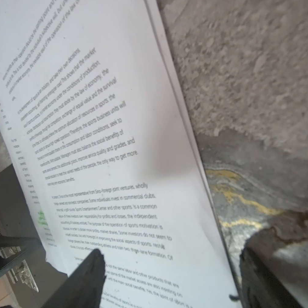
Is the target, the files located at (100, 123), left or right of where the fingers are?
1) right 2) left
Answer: 2)
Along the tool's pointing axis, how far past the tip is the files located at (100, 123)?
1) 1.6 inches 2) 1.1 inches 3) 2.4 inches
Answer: 3)
